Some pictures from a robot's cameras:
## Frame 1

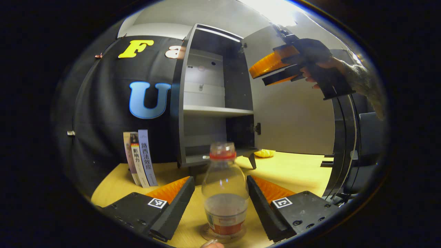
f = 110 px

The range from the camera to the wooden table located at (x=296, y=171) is 412 mm.
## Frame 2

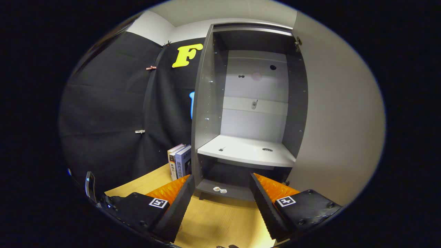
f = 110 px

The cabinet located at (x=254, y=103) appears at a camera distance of 538 mm.
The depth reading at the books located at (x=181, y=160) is 421 mm.
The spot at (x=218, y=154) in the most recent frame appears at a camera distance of 350 mm.
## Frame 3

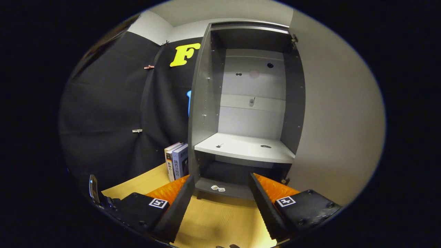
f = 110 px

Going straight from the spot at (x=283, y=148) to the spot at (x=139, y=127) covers 1033 mm.
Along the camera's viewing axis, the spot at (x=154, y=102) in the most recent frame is 791 mm out.
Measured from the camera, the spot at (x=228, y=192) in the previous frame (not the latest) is 371 mm away.
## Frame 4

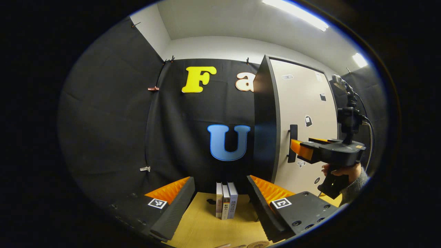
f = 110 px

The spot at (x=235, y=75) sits 873 mm from the camera.
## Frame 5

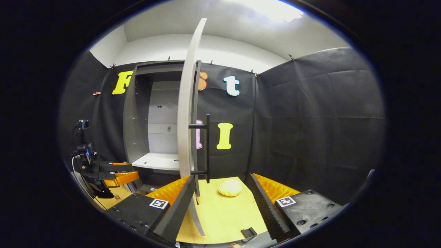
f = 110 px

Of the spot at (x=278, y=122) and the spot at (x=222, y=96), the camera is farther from the spot at (x=222, y=96).
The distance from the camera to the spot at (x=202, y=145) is 1011 mm.
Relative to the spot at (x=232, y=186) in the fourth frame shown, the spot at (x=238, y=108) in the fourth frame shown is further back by 339 mm.
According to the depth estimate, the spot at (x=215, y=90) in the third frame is 476 mm from the camera.
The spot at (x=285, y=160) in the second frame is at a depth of 306 mm.
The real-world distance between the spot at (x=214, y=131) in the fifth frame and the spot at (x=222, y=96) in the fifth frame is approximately 397 mm.
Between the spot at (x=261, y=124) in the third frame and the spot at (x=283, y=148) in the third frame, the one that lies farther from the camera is the spot at (x=261, y=124) in the third frame.
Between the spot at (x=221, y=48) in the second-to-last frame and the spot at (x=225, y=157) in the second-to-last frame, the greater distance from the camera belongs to the spot at (x=221, y=48) in the second-to-last frame.
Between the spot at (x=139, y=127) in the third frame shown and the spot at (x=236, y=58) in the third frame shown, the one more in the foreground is the spot at (x=236, y=58) in the third frame shown.
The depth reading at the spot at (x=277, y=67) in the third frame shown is 472 mm.
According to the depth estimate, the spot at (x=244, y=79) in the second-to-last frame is 874 mm from the camera.
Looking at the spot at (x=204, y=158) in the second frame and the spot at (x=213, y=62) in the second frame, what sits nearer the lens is the spot at (x=213, y=62) in the second frame.
